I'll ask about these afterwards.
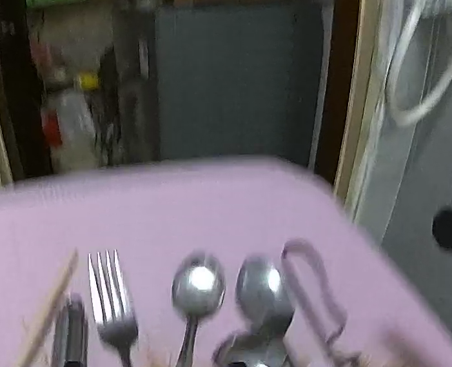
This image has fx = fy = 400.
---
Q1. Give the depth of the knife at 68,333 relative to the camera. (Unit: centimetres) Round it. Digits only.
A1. 21

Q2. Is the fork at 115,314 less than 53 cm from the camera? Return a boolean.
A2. true

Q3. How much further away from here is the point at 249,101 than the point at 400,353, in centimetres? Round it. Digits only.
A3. 88

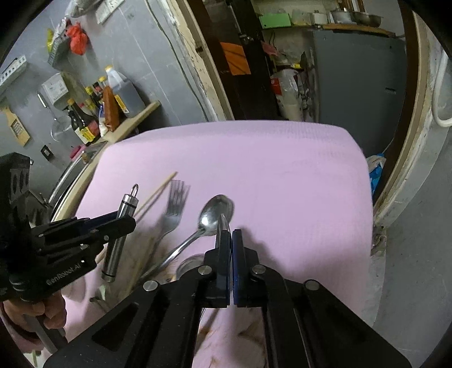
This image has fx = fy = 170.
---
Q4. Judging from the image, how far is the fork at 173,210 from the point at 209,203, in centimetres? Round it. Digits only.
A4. 5

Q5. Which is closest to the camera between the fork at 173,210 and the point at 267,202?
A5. point at 267,202

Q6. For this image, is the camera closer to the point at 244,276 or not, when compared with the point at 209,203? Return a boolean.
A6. true

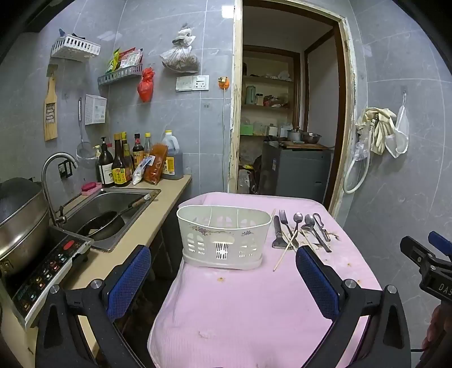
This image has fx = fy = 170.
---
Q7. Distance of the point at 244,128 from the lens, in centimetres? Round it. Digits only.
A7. 191

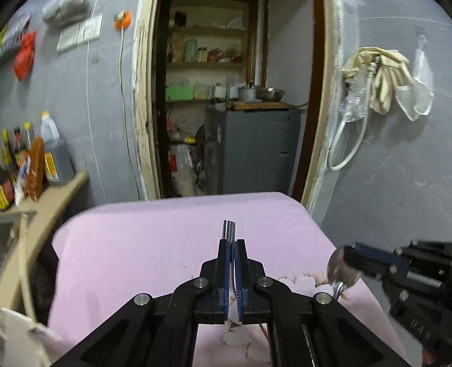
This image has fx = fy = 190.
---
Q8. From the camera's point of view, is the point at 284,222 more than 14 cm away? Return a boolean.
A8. true

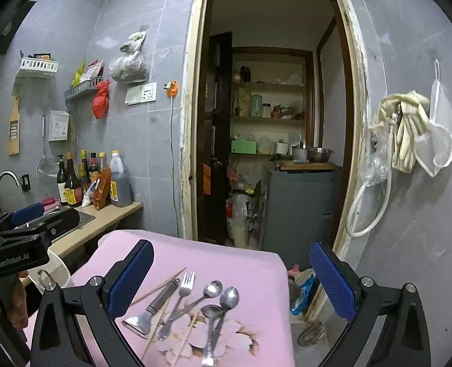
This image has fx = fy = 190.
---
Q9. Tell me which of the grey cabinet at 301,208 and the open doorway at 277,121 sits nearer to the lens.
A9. grey cabinet

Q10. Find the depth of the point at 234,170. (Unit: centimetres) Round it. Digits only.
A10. 198

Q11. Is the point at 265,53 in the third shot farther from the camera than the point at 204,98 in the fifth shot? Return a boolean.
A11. true

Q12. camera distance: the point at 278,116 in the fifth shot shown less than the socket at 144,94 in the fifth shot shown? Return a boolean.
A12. false

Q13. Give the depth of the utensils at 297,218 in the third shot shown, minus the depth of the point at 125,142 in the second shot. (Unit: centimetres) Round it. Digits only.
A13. 24

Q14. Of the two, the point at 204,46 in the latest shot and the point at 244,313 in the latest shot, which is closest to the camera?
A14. point at 244,313 in the latest shot

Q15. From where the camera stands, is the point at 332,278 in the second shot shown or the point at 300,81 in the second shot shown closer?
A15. point at 332,278 in the second shot shown

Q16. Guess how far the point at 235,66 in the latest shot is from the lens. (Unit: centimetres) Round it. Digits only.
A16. 180

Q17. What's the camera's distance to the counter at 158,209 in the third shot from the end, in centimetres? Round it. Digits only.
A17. 59

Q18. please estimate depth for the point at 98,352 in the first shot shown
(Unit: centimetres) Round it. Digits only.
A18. 21

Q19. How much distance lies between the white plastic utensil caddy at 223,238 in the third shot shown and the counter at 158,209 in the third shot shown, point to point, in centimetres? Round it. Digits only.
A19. 35

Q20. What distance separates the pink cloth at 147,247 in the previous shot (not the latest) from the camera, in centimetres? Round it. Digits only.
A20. 28

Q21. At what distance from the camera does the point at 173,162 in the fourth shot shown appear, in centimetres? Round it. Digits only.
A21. 149

